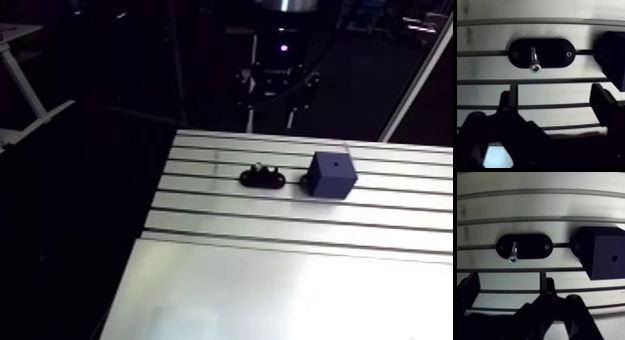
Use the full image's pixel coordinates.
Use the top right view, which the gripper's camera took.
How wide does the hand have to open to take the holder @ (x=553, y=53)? 0.045 m
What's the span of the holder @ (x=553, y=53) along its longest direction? 0.105 m
